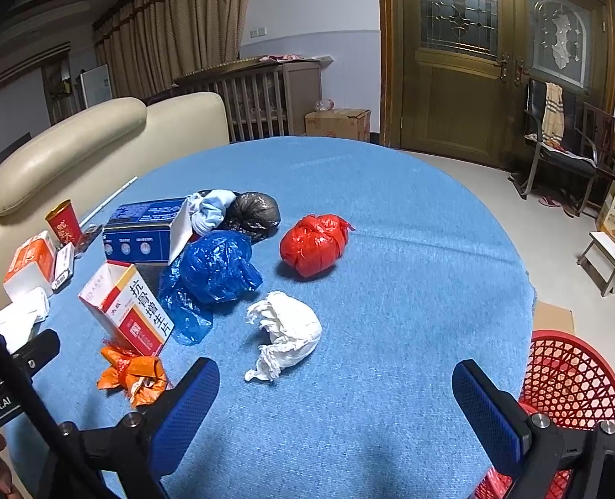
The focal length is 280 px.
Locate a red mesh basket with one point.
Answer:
(576, 394)

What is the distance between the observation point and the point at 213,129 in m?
0.92

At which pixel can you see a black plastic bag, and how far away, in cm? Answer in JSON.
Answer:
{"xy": [254, 212], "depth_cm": 33.3}

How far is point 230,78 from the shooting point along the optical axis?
1.88 metres

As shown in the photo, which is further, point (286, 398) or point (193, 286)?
point (193, 286)

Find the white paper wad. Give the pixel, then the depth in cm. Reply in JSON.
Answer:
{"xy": [288, 328], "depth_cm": 18.5}

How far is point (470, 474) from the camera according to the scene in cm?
11.4

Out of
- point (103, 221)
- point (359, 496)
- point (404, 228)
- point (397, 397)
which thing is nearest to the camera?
point (359, 496)

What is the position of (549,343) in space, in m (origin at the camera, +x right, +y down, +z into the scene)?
(0.300, 0.110, 0.237)

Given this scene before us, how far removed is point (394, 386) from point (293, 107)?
85.30 inches

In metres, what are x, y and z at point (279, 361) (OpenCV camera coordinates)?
(-0.021, 0.077, 0.184)

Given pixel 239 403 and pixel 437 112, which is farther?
pixel 437 112

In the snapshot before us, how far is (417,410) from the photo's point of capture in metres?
0.16

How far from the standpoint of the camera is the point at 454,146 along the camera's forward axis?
2214 millimetres

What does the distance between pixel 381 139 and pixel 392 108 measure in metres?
0.33

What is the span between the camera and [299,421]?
16.8 centimetres

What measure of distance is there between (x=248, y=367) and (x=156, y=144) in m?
0.78

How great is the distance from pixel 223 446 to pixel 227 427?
0.01 metres

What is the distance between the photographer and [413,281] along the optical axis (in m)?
0.26

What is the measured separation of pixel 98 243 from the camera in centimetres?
41.3

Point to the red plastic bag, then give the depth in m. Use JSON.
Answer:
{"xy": [315, 244], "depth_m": 0.263}
